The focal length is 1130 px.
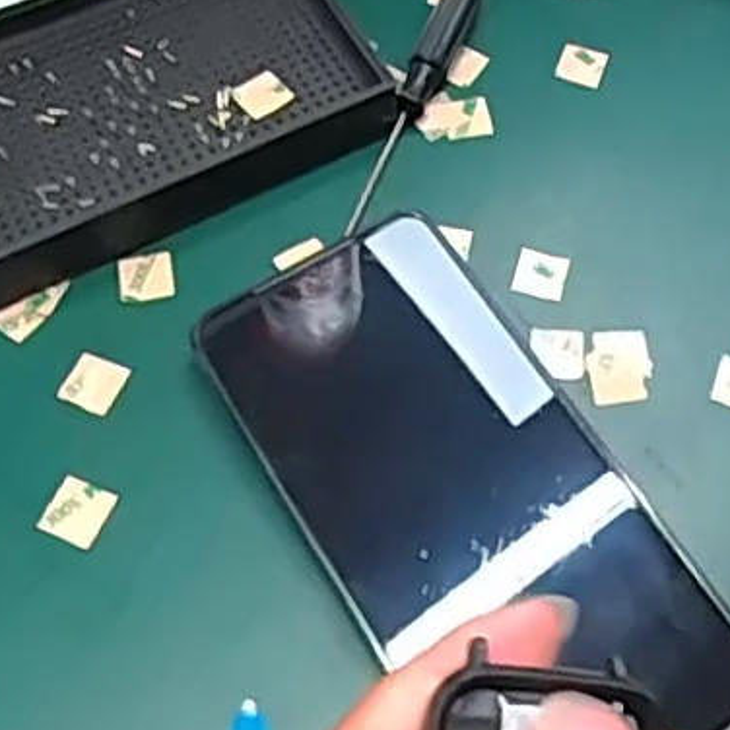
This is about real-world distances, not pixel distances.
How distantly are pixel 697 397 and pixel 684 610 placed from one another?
64 millimetres

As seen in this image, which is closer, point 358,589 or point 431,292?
point 358,589

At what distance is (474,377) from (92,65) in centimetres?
16.0

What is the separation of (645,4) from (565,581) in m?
0.209

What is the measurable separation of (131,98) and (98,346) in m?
0.081

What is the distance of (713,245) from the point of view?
0.342m

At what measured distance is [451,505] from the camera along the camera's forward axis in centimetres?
29.7

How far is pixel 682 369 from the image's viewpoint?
12.73 inches

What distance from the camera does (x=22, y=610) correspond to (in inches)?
11.80

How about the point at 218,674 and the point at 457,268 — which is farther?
the point at 457,268

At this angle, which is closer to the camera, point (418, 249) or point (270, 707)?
point (270, 707)

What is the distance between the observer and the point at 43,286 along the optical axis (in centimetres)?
34.0

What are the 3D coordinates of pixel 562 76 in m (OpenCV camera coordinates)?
(0.067, -0.098, 0.371)

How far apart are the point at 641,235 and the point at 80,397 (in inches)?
6.81

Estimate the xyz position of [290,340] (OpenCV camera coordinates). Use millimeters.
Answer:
(-20, -7, 315)

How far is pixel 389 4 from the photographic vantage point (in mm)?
386

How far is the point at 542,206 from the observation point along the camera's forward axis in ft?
1.139

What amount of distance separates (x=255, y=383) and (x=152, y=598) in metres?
0.059

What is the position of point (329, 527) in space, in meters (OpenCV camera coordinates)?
(-0.008, 0.040, 0.295)

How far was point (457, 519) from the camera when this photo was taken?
295mm

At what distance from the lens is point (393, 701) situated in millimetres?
178
